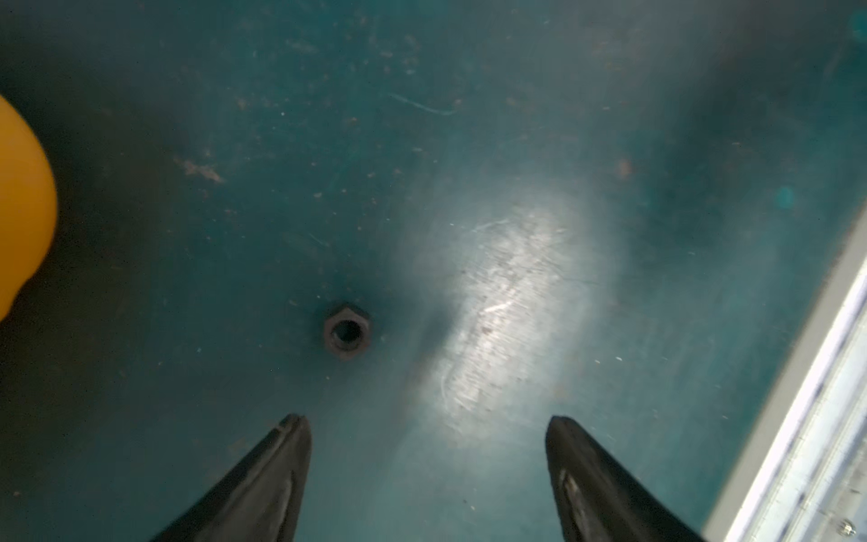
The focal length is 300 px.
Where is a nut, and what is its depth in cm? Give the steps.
Pixel: (347, 326)
Opposite edges: (327, 349), (367, 315)
Size in pixels = sqrt((367 - 327)**2 + (349 - 315)**2) = 52 px
Actual size ~ 2.0 cm
Distance = focal length * actual size / size in pixels = 300 * 2.0 / 52 = 11.5 cm
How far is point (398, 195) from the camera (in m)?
0.120
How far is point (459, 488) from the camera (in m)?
0.143
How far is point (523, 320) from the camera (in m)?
0.137
